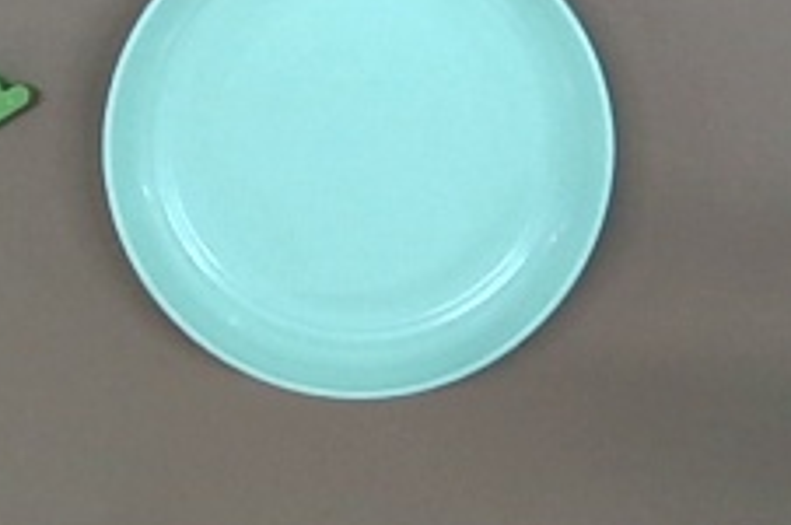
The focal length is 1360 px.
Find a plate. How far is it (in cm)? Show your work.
Pixel: (358, 117)
Edges: (106, 148), (614, 148)
Span in pixels = 614 - 106 = 508 px
Real span ≈ 20.0 cm
Distance = focal length × real span / span in pixels = 1360 × 20.0 / 508 = 53.5 cm
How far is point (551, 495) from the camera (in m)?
0.58
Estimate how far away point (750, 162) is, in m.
0.56
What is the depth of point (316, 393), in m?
0.56
